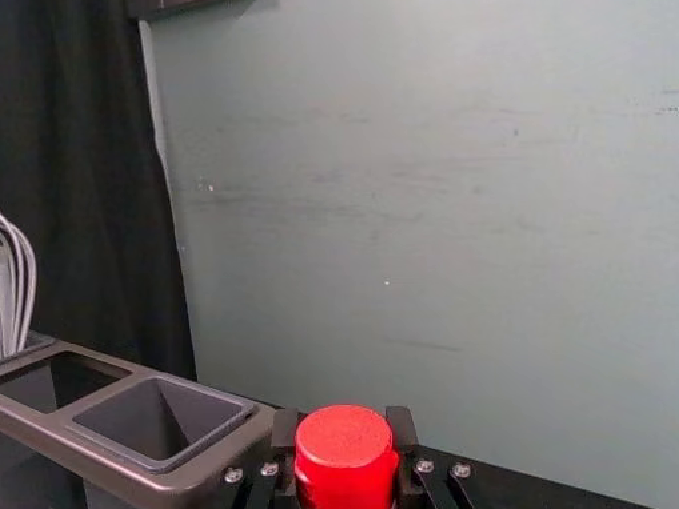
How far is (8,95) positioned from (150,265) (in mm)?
351

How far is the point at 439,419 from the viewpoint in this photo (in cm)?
79.7

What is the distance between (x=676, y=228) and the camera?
0.589 metres

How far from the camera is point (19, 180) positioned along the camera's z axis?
79.0 centimetres

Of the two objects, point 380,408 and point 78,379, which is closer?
point 78,379

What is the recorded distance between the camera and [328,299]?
2.738ft

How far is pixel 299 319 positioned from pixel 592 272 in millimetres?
442

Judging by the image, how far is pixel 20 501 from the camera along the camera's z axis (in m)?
0.283

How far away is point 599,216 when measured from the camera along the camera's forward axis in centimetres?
62.2

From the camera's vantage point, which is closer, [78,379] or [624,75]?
[78,379]

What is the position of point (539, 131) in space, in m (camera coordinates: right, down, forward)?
(0.235, -0.146, 0.628)

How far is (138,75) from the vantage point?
86.3cm

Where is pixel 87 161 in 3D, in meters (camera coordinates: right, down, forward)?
(-0.422, -0.155, 0.847)

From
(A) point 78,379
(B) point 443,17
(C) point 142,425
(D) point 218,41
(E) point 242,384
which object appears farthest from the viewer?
(E) point 242,384

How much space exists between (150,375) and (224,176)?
0.665 meters

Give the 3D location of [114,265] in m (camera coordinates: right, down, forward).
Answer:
(-0.403, 0.020, 0.914)

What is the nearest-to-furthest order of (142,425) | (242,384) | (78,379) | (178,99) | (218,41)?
(142,425) < (78,379) < (218,41) < (178,99) < (242,384)

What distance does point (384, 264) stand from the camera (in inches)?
30.35

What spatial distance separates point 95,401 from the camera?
0.729ft

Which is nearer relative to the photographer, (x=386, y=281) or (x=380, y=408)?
(x=386, y=281)

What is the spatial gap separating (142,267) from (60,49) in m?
0.383

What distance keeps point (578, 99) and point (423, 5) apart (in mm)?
218

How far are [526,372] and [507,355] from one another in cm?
3.1
